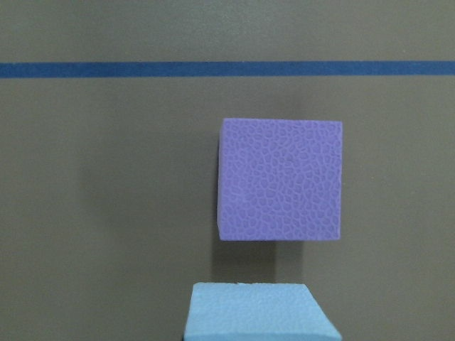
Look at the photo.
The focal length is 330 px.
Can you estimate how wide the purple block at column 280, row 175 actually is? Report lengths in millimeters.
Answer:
About 61 mm across.
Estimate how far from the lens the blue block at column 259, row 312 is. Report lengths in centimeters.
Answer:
The depth is 12.1 cm.
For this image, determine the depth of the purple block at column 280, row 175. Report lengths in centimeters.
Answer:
About 16.3 cm.
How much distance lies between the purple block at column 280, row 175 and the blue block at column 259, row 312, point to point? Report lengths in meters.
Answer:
roughly 0.067 m
